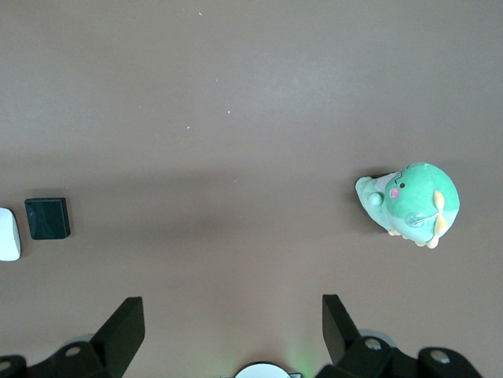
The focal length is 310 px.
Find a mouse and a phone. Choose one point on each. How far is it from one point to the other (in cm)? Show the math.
Mouse: at (8, 234), depth ≈ 60.8 cm
Phone: at (47, 217), depth ≈ 60.1 cm
Difference in the image plane ≈ 9.1 cm
Depth difference = 60.8 − 60.1 = 0.7 cm
Straight-line distance = √(difference in the image plane² + depth difference²) = √(9.1² + 0.7²) = 9.1 cm
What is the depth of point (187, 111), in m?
0.581
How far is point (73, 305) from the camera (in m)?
0.664
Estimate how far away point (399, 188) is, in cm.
46.8
